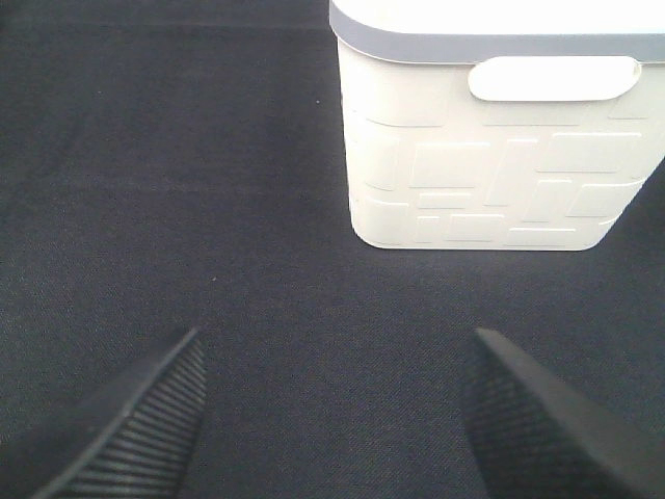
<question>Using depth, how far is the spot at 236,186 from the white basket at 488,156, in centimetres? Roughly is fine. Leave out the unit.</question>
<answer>24</answer>
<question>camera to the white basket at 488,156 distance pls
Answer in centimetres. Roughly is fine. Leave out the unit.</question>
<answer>35</answer>
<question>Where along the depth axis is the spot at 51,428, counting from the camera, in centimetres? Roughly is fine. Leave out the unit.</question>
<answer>8</answer>
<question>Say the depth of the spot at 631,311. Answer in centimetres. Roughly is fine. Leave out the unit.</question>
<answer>41</answer>
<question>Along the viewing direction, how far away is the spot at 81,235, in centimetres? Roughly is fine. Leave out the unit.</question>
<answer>46</answer>
